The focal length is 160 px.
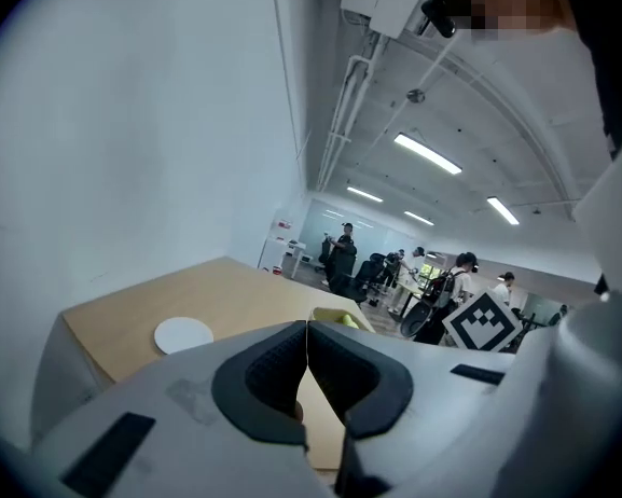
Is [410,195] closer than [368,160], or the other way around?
[368,160]

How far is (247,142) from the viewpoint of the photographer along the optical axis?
797mm

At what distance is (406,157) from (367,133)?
111.1 centimetres

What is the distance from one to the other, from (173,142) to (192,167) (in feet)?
0.460

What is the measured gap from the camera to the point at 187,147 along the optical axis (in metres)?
0.421

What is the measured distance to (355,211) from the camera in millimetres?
4535

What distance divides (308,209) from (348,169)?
1.674 meters

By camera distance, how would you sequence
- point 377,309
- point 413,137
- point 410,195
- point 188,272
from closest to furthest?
point 188,272, point 413,137, point 377,309, point 410,195

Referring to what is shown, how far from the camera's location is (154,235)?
0.425m

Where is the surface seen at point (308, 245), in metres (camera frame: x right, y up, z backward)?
(-0.062, 0.109, -4.728)

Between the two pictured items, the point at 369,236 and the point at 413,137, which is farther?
the point at 369,236

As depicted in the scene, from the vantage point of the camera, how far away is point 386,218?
4.516m

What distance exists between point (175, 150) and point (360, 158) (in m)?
4.380

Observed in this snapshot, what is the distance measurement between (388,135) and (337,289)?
308.2cm

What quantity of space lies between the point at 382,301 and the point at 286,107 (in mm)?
4190

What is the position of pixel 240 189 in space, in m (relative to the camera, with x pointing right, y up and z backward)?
(-0.455, 0.390, -0.962)

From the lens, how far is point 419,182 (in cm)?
379.6

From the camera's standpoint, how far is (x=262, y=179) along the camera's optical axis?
4.134 ft

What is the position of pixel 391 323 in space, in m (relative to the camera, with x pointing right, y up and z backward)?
(1.488, -1.381, -2.708)

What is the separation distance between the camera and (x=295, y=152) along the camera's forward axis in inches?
78.10

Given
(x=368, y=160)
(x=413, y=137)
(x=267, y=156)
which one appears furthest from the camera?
(x=368, y=160)

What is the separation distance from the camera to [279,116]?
3.385 feet

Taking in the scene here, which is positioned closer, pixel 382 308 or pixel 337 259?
pixel 337 259
